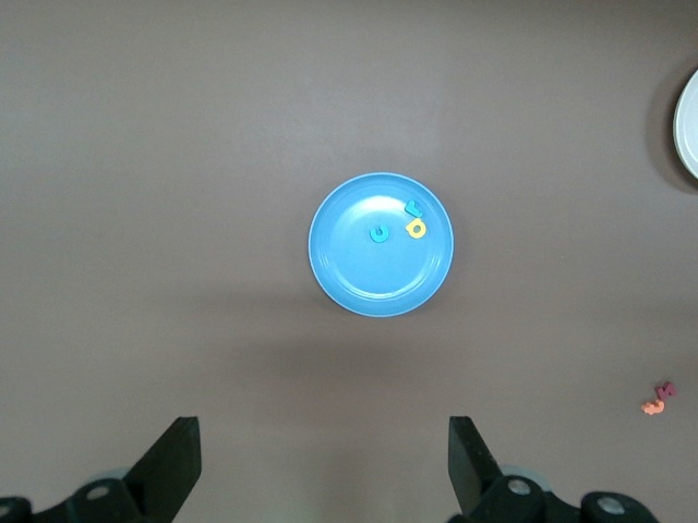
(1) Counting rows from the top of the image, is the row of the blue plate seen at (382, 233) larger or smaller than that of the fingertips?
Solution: smaller
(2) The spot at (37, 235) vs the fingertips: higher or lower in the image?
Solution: higher
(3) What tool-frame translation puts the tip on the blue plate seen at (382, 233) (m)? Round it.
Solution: right: 0.05 metres; up: 0.07 metres; forward: 0.44 metres
